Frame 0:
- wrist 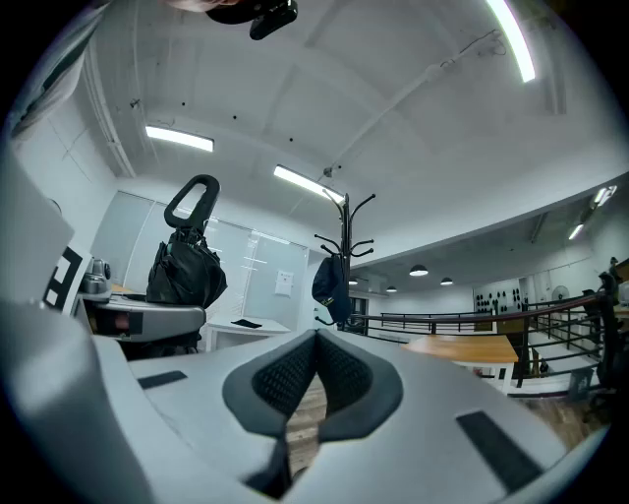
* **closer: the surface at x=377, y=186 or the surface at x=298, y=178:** the surface at x=298, y=178
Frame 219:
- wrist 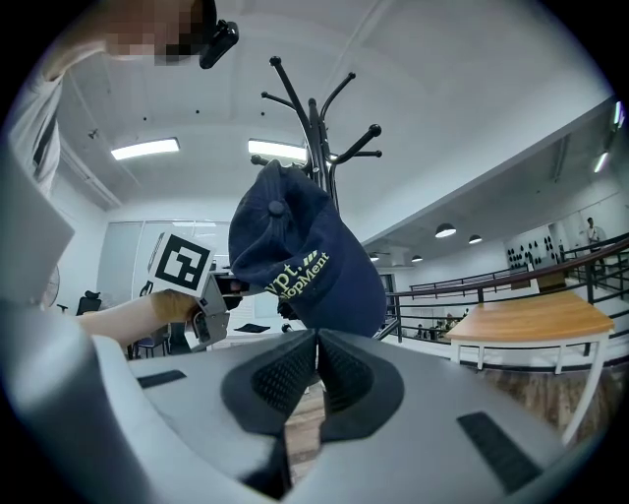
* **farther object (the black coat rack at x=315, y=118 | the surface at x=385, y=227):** the surface at x=385, y=227
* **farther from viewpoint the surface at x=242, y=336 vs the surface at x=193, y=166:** the surface at x=193, y=166
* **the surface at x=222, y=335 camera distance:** 0.19 m
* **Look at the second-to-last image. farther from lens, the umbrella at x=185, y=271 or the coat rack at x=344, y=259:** the coat rack
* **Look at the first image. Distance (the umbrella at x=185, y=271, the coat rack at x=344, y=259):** 0.68 m
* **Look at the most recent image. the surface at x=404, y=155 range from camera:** 2.07 m
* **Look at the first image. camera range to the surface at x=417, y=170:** 2.38 m
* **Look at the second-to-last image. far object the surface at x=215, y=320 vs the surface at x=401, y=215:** the surface at x=401, y=215
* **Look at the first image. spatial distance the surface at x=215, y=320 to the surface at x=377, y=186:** 3.82 m
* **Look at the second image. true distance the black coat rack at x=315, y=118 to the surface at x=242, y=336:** 1.75 m
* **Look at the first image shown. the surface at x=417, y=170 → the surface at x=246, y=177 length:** 3.70 m
